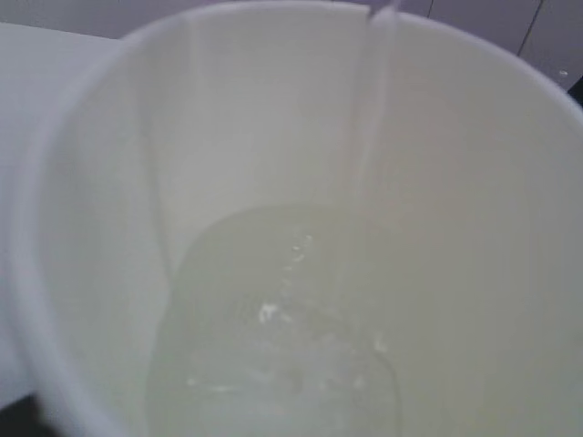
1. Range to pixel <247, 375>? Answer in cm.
Roughly 22.4 centimetres.
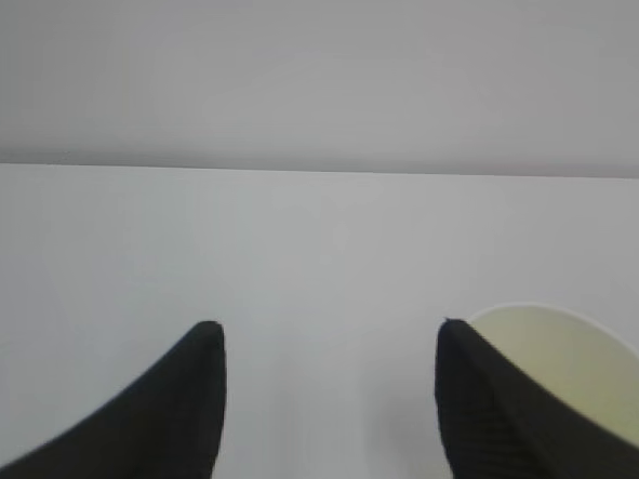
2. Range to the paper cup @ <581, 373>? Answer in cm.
Roughly 25.0 centimetres.
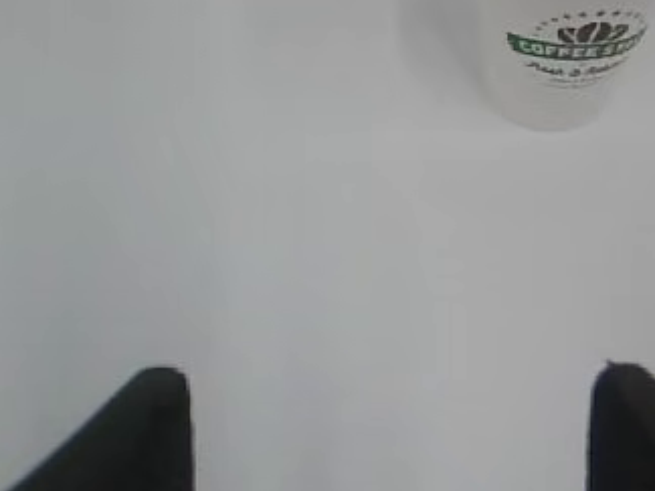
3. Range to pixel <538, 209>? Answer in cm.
Roughly 40.8 centimetres.
